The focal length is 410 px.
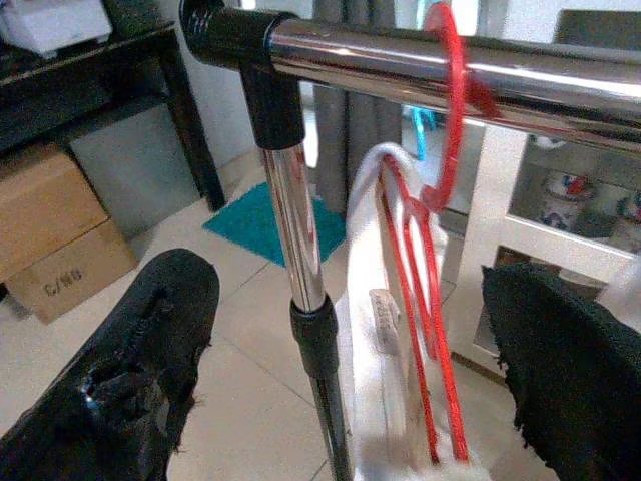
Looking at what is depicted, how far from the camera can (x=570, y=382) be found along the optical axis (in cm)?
7.3

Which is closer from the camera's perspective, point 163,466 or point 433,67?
point 163,466

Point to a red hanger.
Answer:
(442, 190)

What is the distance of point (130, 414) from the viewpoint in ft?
0.20

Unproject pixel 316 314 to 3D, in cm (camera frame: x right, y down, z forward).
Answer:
(-0.2, 5.1, 26.4)

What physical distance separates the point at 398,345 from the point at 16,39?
1368mm

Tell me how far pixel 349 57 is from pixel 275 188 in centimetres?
8.4

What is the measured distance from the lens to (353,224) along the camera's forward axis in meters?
0.26

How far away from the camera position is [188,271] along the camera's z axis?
0.09 m

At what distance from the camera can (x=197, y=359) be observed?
84 mm

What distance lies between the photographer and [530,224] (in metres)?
0.70

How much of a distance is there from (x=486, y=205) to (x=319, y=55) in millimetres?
660

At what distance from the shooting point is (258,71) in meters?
0.16

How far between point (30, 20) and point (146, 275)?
1.26 m

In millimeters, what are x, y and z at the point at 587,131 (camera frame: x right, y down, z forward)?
(72, -27, 108)

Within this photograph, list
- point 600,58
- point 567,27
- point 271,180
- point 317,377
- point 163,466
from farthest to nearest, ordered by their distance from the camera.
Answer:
point 567,27 > point 317,377 > point 271,180 > point 600,58 > point 163,466

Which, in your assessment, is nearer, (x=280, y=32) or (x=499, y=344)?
(x=499, y=344)

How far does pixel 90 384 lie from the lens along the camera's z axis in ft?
0.20

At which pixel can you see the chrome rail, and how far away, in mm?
[401, 50], 127 mm
